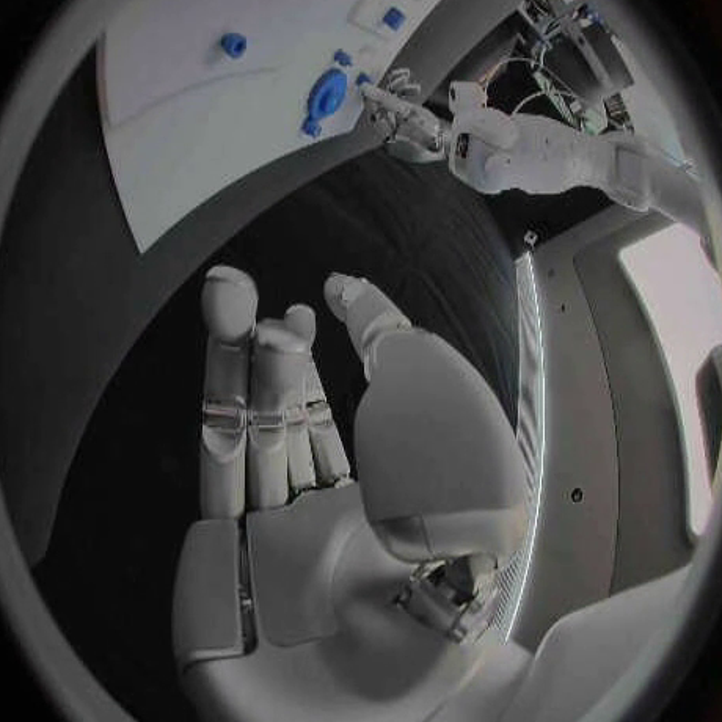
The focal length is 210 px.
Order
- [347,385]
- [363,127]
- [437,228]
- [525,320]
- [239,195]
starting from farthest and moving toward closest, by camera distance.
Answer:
[525,320] > [437,228] > [347,385] > [363,127] > [239,195]

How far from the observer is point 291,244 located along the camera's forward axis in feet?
2.014

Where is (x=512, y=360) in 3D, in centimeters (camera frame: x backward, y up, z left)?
(-152.6, 0.7, -127.6)

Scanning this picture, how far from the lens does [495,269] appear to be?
171.6 cm

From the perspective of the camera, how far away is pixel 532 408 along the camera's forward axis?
130.8cm

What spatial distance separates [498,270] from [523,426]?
120.3 centimetres

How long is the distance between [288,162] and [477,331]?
128.4 centimetres

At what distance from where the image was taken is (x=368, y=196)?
2.859 feet

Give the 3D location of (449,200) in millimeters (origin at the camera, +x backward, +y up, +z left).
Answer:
(-1436, 1032, -718)

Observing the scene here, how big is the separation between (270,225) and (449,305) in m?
0.911

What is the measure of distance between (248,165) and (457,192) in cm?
204.6

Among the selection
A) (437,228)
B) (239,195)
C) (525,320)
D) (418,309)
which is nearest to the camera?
(239,195)

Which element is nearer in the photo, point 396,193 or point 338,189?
point 338,189

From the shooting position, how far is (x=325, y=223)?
707 mm

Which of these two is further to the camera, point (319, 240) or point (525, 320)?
point (525, 320)

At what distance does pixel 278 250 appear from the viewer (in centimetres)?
58.5

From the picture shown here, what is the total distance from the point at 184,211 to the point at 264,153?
0.109 meters

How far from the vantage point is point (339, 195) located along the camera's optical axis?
0.772 meters

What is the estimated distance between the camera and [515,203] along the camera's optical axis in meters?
2.102

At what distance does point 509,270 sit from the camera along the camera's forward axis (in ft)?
6.776

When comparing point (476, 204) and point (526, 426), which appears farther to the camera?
point (476, 204)

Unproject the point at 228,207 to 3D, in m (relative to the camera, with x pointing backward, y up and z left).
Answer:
(-0.215, 0.160, 0.170)

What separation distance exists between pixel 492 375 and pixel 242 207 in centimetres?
144.4
